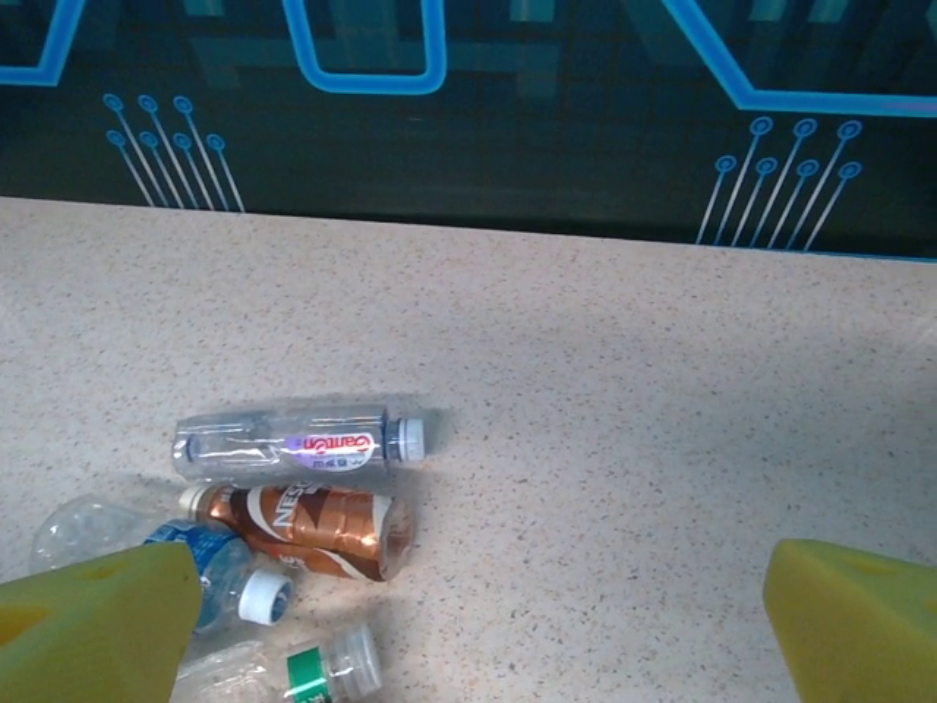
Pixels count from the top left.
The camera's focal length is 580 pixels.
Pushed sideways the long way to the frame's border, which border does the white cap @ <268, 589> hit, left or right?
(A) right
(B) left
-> A
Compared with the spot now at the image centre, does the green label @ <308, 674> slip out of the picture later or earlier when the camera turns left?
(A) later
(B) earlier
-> A
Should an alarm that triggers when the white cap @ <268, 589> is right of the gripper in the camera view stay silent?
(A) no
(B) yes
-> B
